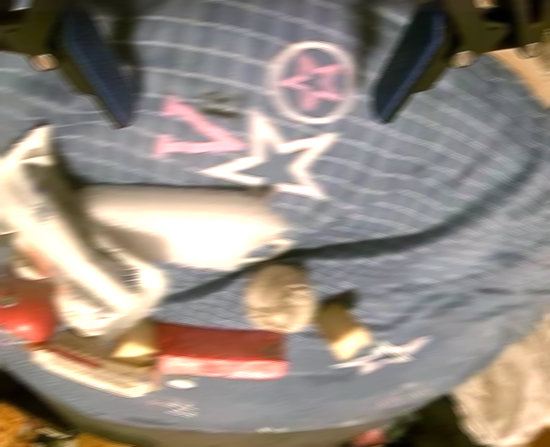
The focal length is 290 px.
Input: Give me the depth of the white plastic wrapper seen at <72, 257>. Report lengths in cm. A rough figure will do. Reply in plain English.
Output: 13 centimeters or so.
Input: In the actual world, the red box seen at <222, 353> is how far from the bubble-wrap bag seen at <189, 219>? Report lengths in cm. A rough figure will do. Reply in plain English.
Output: I'd say 16 centimeters.
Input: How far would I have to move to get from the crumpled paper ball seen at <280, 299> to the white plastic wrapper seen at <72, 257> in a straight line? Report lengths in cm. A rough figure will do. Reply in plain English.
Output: Close to 13 centimeters.
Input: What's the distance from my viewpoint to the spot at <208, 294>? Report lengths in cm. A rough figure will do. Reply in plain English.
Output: Roughly 23 centimeters.
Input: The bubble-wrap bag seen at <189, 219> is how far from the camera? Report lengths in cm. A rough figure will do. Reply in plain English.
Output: Somewhere near 15 centimeters.
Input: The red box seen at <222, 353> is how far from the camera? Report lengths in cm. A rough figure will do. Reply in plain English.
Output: Roughly 25 centimeters from the viewpoint.
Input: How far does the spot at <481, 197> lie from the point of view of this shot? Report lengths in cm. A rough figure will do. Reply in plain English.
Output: 18 centimeters.
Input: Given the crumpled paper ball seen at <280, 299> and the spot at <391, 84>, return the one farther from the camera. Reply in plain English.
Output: The crumpled paper ball seen at <280, 299> is the farther one.
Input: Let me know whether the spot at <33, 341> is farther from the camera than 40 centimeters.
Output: No
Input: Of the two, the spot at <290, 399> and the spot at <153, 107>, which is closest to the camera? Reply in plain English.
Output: The spot at <153, 107> is closer to the camera.
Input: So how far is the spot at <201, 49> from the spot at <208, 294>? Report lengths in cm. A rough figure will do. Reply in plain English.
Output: I'd say 18 centimeters.
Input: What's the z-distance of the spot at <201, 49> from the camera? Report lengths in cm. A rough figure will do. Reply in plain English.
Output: The spot at <201, 49> sits about 11 centimeters away.
